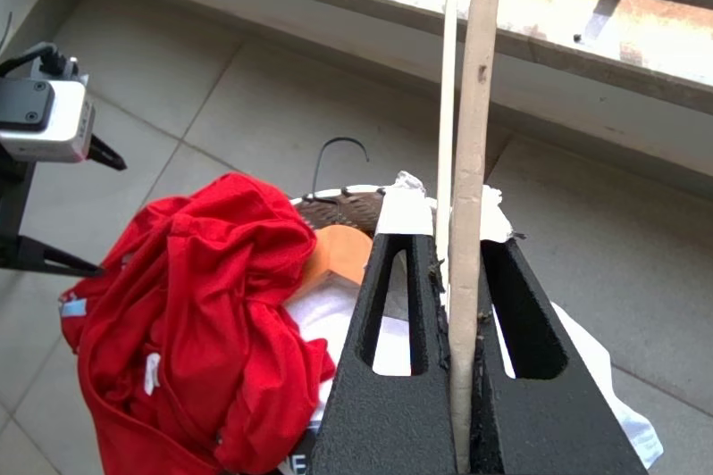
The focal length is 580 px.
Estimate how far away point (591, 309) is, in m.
0.733
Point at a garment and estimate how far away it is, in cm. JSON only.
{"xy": [203, 371], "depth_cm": 44.2}
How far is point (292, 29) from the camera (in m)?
0.953
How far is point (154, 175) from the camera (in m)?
1.117
